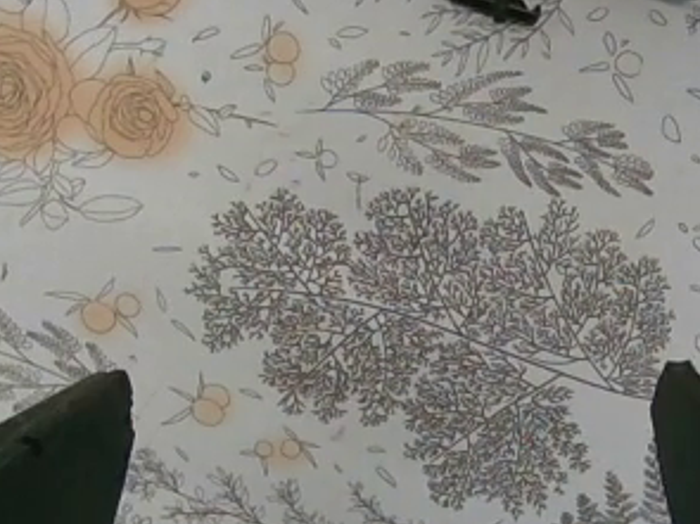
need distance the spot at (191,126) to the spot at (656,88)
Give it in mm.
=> 145 mm.
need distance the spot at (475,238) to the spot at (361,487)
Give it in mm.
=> 92 mm.
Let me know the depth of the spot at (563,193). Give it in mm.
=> 290 mm.
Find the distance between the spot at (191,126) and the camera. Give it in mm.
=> 298 mm.
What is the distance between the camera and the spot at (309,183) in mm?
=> 297 mm.
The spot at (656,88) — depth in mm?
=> 282 mm.
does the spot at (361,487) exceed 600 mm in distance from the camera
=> No.
